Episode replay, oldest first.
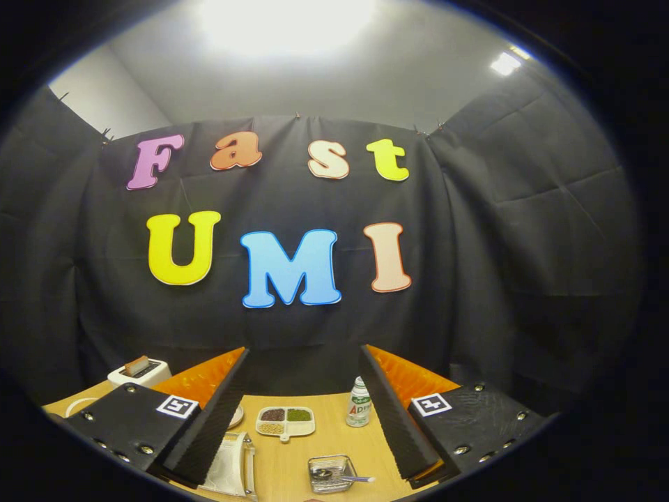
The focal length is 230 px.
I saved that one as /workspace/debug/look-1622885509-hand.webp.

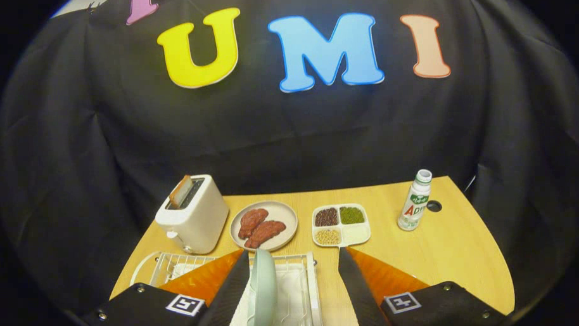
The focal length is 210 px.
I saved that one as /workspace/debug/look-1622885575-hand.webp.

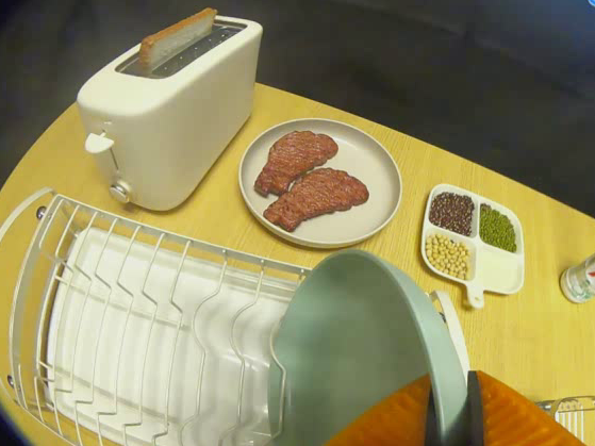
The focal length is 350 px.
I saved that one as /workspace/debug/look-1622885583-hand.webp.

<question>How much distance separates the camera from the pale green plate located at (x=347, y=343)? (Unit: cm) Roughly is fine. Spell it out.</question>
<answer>twenty-two centimetres</answer>
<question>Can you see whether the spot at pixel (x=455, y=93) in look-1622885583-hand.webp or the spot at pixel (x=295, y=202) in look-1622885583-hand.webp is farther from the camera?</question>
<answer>the spot at pixel (x=455, y=93) in look-1622885583-hand.webp</answer>
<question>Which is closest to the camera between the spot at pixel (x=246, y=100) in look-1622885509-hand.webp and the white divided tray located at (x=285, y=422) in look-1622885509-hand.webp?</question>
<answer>the white divided tray located at (x=285, y=422) in look-1622885509-hand.webp</answer>
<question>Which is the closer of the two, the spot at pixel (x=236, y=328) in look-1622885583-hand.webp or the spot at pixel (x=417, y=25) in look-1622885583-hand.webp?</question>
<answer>the spot at pixel (x=236, y=328) in look-1622885583-hand.webp</answer>
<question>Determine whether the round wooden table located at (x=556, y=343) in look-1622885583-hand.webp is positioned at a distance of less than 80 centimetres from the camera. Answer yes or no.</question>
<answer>yes</answer>
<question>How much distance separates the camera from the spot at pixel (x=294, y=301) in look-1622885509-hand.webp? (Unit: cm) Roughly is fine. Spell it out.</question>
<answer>seventy-two centimetres</answer>
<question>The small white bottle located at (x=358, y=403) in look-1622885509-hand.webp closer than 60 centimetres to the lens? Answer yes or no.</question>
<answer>yes</answer>
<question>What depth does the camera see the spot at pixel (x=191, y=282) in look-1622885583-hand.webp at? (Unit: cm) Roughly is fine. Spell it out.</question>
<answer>thirty-four centimetres</answer>
